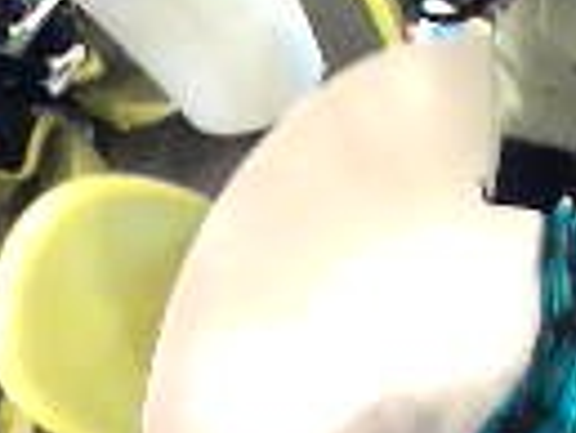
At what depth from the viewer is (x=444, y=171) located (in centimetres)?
31.5

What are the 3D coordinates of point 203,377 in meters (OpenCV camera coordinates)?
(-0.071, 0.140, 0.267)

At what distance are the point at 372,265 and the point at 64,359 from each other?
0.38m

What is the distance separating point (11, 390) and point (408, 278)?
0.46 m

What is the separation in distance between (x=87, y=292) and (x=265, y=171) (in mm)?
284

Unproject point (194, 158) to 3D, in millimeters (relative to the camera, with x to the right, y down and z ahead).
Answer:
(-411, -280, 1565)

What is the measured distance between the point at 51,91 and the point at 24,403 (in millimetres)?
1764

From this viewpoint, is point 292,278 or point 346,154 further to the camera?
point 346,154

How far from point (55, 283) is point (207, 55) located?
918mm

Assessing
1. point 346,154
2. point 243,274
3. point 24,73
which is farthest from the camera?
point 24,73

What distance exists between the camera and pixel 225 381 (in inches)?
10.25

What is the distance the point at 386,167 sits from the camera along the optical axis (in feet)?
1.09

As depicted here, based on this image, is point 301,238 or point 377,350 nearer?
point 377,350

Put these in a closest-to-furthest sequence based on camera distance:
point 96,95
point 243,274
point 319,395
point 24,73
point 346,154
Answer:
1. point 319,395
2. point 243,274
3. point 346,154
4. point 24,73
5. point 96,95

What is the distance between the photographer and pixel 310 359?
25.5 cm

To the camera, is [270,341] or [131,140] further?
[131,140]

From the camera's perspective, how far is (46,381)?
30.3cm

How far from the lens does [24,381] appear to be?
28.3cm

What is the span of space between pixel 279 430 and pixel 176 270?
1.159 feet

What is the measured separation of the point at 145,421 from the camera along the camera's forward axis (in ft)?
0.83

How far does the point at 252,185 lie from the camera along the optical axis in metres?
0.36

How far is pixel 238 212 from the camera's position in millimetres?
351

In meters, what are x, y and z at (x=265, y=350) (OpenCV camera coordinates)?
(-0.015, 0.110, 0.267)
